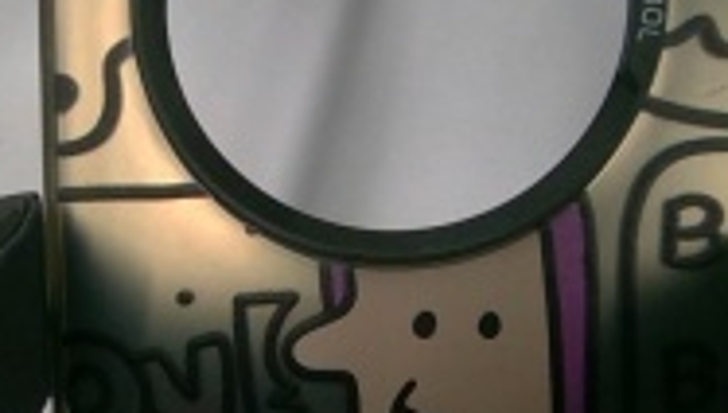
Give the pixel coordinates of the phone case. If it isn't there, say "missing".
410,309
